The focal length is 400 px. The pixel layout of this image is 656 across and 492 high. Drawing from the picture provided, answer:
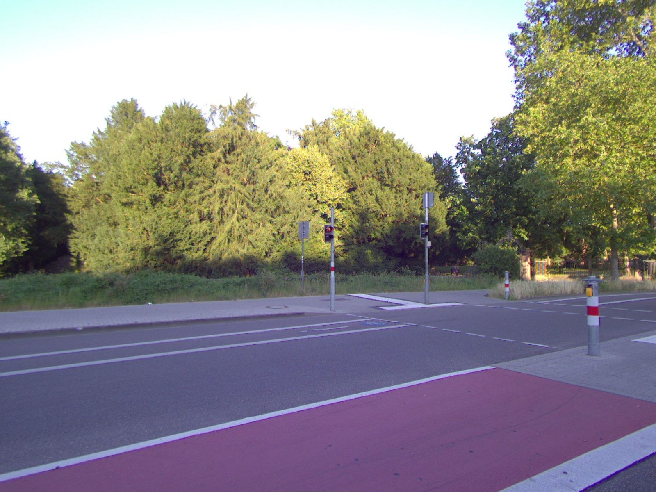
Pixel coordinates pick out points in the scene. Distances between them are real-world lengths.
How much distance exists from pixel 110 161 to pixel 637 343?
130 ft

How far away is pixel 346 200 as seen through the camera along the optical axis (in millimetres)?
41629

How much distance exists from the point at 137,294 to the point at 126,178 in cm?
2023

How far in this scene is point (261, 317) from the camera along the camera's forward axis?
11.7m

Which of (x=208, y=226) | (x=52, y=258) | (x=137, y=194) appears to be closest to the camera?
(x=137, y=194)

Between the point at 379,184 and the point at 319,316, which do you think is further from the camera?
the point at 379,184

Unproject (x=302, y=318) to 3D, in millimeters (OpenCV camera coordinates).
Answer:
(-722, 1958, 11286)

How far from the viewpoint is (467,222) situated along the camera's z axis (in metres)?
49.5

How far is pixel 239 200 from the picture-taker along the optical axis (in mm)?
34145

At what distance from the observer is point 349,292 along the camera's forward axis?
19.0m

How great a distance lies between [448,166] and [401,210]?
1006 inches

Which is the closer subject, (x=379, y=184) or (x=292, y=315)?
(x=292, y=315)

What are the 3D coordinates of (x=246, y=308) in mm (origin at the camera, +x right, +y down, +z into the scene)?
(-2554, 1876, 12467)

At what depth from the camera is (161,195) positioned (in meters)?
33.4

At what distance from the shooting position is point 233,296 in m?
16.5

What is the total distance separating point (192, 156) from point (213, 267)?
33.6 ft

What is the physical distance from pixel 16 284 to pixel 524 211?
48053mm

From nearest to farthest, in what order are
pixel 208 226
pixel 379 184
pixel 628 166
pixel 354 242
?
pixel 628 166 → pixel 208 226 → pixel 354 242 → pixel 379 184

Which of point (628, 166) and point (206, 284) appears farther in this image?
point (628, 166)

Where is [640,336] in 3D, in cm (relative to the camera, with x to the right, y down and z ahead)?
(618, 172, 822)

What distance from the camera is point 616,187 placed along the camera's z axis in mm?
25146

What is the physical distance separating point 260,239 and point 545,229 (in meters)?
39.9

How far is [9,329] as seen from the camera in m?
8.81
